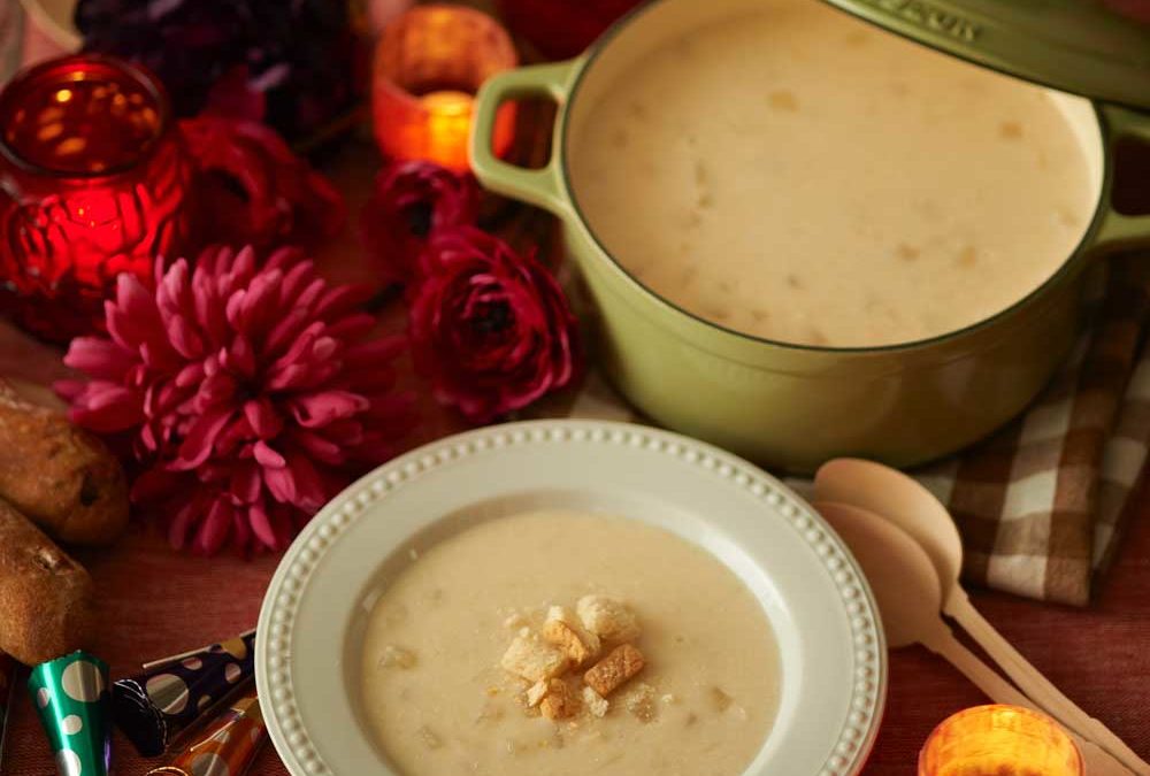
sensor-to-purple polka dot party horn located at (181, 692) distance = 854mm
camera-to-pink chrysanthemum flower located at (240, 396) distance = 908mm
depth at the crouton located at (534, 659) = 846mm
the red ranunculus flower located at (490, 325) camera range = 951mm
